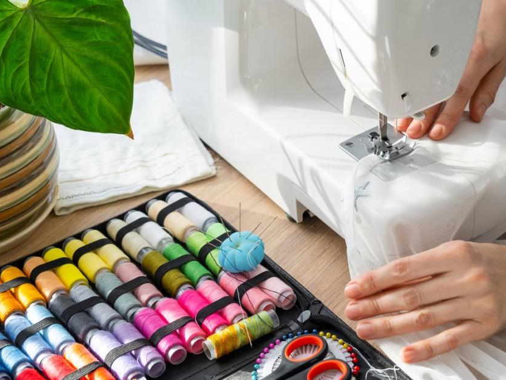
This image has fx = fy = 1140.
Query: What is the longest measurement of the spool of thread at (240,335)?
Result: 0.049 m
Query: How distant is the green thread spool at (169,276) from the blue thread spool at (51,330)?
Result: 0.081 m
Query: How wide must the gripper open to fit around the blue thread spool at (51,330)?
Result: 0.013 m
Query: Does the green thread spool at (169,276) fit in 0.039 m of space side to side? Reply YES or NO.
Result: YES
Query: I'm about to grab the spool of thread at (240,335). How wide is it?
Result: 0.014 m
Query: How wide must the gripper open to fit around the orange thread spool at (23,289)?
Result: 0.014 m
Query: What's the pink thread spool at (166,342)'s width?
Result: 0.015 m
